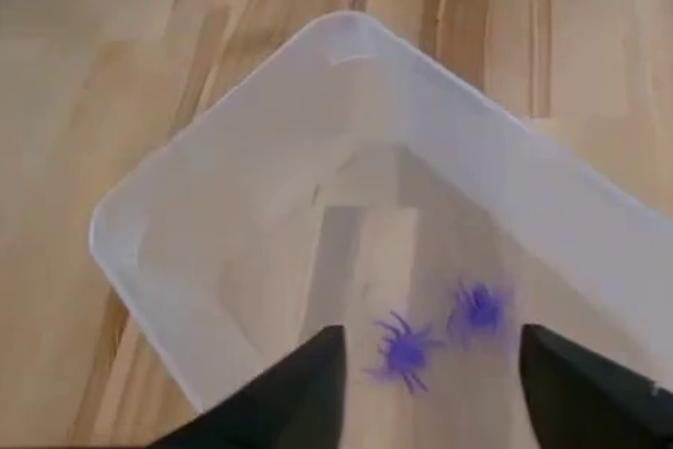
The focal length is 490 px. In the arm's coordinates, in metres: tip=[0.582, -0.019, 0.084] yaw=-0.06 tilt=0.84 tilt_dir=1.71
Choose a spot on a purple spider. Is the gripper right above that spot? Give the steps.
Purple spider: pixel (477, 316)
Going straight down, the gripper lands at: (470, 407)
Offset right in the image ≈ 0.005 m
Offset up in the image ≈ 0.034 m
Image right, in the arm's axes = (cos(yaw), sin(yaw)) = (cos(-0.06), sin(-0.06)) = (0.998, -0.060)
Image up, in the arm's axes = (-sin(yaw), cos(yaw)) = (0.060, 0.998)
Move = offset right * image right + offset up * image up = 0.005 * (0.998, -0.060) + 0.034 * (0.060, 0.998) = (0.007, 0.034) m
Goal = tip + move = (0.582, -0.019) + (0.007, 0.034) = (0.589, 0.015) m
Length of the move = sqrt(0.007^2 + 0.034^2) = 0.035 m
Lined up (within 0.02 m)? 0.035 >= 0.02, so no
